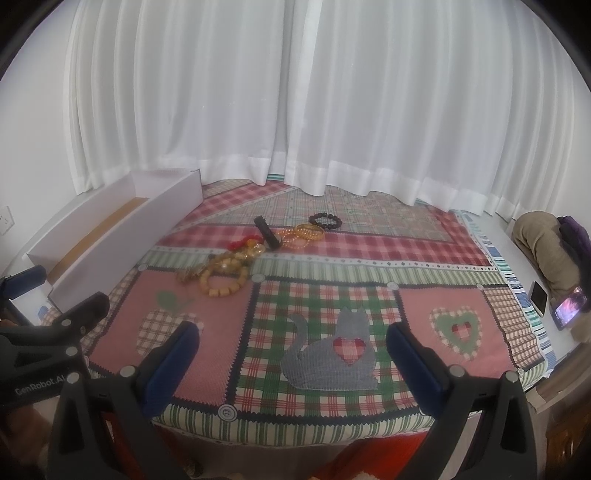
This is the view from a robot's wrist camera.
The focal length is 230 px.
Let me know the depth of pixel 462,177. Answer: About 581 millimetres.
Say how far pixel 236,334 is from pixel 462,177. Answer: About 812 millimetres.
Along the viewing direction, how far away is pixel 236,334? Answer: About 305 millimetres.
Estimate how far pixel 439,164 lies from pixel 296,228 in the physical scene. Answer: About 542 millimetres.
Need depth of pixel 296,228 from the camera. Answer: About 502 millimetres.
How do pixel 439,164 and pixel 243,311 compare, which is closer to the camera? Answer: Pixel 243,311.
